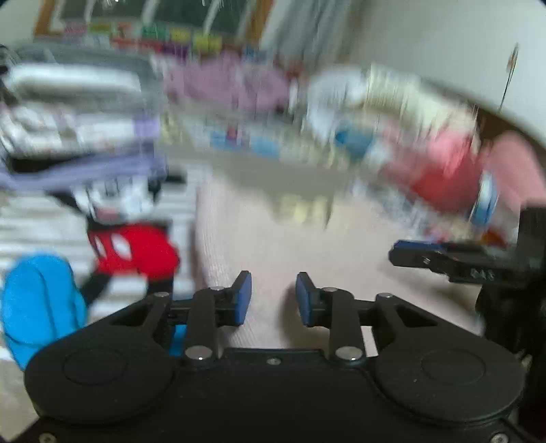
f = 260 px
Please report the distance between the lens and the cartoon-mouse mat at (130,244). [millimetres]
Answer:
Close to 234 millimetres.
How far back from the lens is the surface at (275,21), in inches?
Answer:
Roughly 53.7 inches.
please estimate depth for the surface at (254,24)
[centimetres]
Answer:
Close to 139.4 centimetres.
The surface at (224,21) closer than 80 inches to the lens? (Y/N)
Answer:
Y.
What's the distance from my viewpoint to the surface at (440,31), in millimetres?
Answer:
The depth is 1041 millimetres.
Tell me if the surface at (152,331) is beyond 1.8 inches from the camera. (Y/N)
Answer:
Y.
